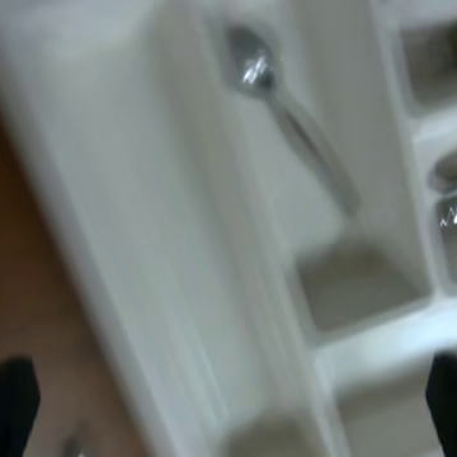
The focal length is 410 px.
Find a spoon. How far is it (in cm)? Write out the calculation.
Location: (255, 65)
Opposite edges: (228, 28), (345, 213)
Apparent size = √((345 − 228)² + (213 − 28)²) = 219 px
Real size ≈ 12.8 cm
Depth = focal length × real size / apparent size = 410 × 12.8 / 219 = 24.0 cm
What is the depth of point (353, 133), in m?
0.237
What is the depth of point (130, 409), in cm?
26.9
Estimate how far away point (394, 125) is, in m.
0.208
